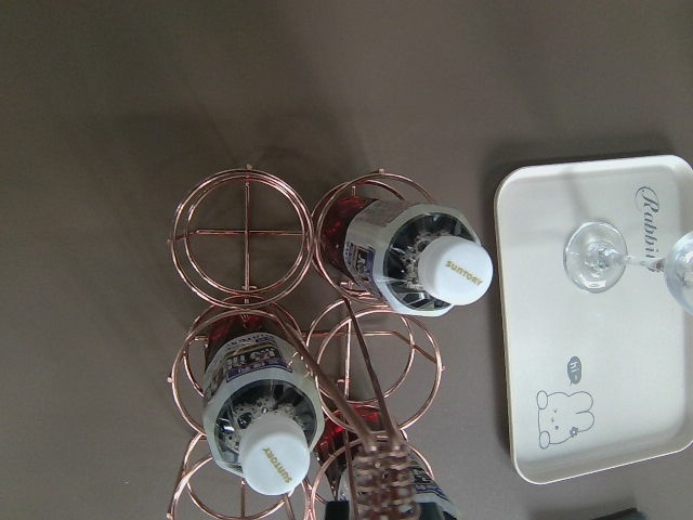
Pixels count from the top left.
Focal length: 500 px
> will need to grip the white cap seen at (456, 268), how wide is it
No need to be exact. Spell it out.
thirty-eight millimetres
